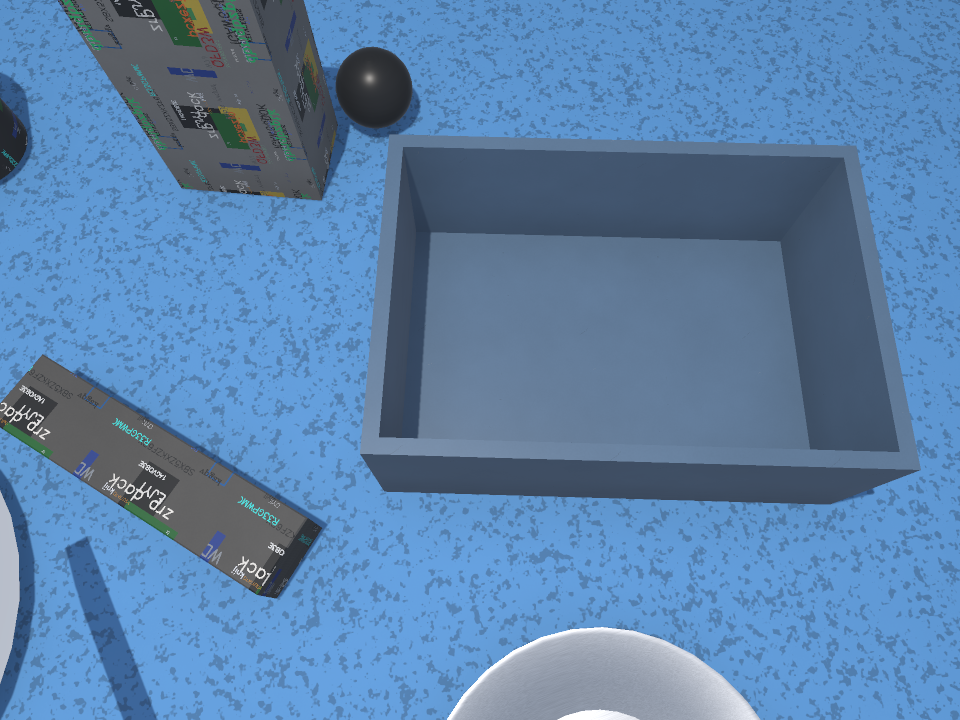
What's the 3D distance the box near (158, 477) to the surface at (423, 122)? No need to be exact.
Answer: 29 cm
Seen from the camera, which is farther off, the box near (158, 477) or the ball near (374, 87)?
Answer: The ball
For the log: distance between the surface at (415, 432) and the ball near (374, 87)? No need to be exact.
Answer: 22 cm
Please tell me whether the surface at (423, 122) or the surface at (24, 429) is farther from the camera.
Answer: The surface at (423, 122)
